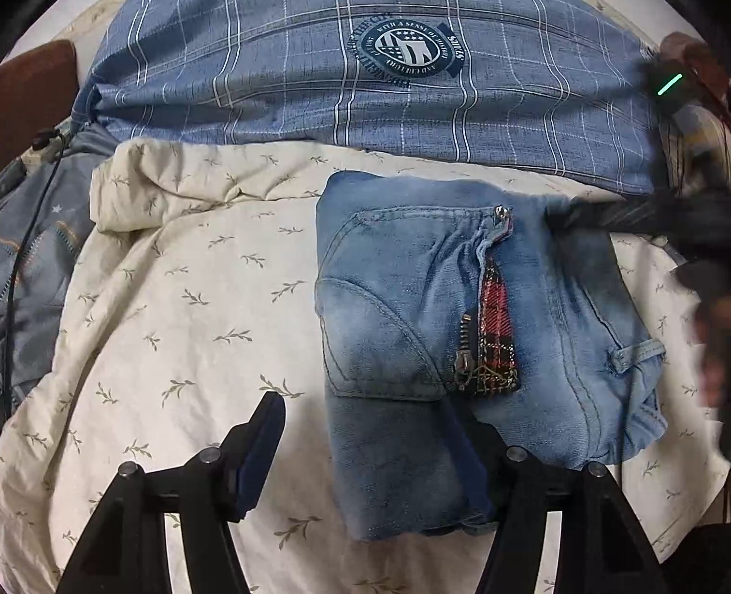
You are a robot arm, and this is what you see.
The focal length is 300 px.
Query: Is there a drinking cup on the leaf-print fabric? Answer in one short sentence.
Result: No, there is no drinking cup on the leaf-print fabric.
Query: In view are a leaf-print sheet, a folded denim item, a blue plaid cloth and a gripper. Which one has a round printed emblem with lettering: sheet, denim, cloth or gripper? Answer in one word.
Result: Cloth
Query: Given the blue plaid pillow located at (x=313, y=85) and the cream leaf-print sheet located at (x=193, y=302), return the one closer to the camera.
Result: the cream leaf-print sheet
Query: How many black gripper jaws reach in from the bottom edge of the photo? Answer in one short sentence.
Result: There are two black gripper jaws.
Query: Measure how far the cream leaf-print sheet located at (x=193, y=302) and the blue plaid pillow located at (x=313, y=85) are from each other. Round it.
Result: ~0.29 m
